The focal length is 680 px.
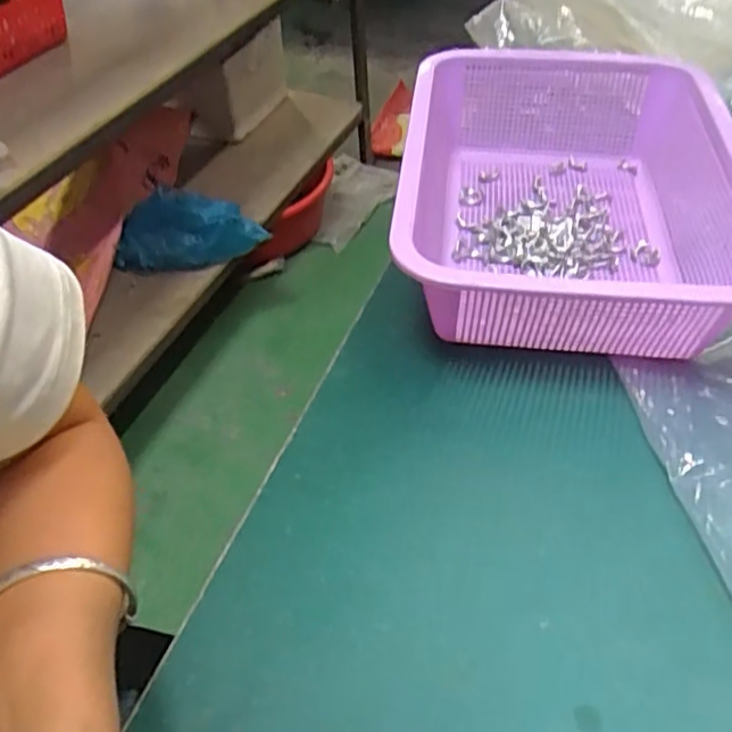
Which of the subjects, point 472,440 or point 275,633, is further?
point 472,440

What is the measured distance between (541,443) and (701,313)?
0.361 feet

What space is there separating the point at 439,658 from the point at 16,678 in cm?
17.1

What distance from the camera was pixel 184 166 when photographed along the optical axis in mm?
1572

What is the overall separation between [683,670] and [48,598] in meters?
0.270

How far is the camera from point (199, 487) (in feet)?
4.045

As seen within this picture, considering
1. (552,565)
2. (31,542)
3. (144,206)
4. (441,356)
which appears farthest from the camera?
(144,206)

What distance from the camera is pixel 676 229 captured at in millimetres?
495

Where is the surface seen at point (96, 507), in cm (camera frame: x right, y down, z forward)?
(-12.3, 6.4, 31.1)

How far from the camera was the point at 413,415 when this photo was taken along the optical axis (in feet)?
1.326

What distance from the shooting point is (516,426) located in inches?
15.75

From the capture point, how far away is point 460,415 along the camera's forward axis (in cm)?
40.6

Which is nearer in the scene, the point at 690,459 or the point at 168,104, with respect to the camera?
the point at 690,459

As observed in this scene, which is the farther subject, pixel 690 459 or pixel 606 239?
pixel 606 239

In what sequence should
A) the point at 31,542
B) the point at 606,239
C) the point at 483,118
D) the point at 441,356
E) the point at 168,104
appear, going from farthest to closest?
the point at 168,104
the point at 483,118
the point at 606,239
the point at 441,356
the point at 31,542

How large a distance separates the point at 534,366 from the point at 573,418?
0.043m

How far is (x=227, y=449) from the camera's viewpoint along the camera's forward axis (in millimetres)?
1273

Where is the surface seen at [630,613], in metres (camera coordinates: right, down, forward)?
(0.125, 0.117, 0.323)

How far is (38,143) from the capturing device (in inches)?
53.36

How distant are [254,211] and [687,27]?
103.6 centimetres

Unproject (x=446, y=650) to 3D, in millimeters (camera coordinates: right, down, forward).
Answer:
(36, 129, 310)

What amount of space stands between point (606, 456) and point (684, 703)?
127mm

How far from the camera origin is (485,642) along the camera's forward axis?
0.312m
